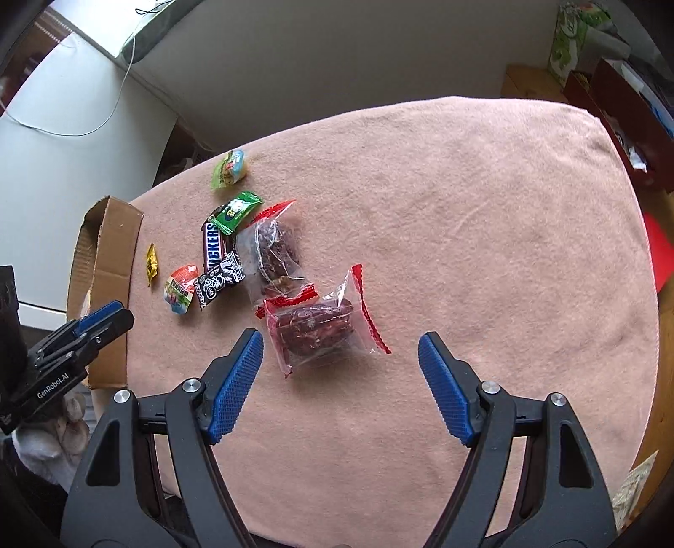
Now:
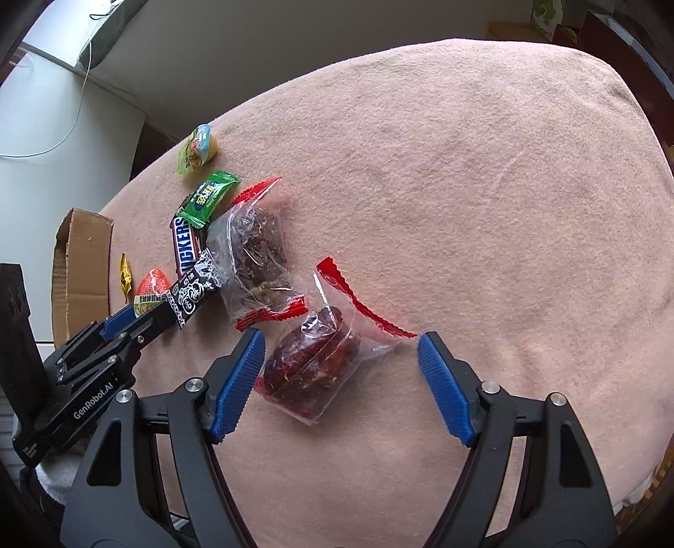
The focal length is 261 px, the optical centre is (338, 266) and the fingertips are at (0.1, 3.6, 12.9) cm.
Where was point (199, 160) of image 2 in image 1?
[231, 179]
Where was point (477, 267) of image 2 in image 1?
[432, 290]
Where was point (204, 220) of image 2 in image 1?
[231, 229]
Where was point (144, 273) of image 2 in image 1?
[170, 263]
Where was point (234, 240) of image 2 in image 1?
[261, 244]
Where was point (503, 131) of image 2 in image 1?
[472, 185]
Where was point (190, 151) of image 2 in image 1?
[224, 170]
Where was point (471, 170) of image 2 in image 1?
[439, 215]
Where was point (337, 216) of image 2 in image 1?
[333, 240]
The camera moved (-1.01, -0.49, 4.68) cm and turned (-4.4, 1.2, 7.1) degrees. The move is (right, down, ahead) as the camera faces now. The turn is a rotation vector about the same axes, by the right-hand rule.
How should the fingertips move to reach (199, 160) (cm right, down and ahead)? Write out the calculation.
Match in image 1: (231, 179)
Lens distortion: too large to triangulate
Depth by eye ≈ 16.2 cm
Right of the camera ≈ -10.3 cm
Down from the camera ≈ -7.9 cm
Offset = (right, down, depth) - fingertips = (-10.3, -7.9, 16.2) - (0.1, 3.6, 12.9) = (-10.4, -11.5, 3.3) cm
Between the fingers? no
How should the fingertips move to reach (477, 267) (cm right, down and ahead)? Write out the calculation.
Match in image 1: (432, 290)
Lens distortion: too large to triangulate
Depth by eye ≈ 11.2 cm
Right of the camera ≈ 6.7 cm
Down from the camera ≈ 0.0 cm
Offset = (right, down, depth) - fingertips = (6.7, 0.0, 11.2) - (0.1, 3.6, 12.9) = (6.6, -3.6, -1.7) cm
Between the fingers? no
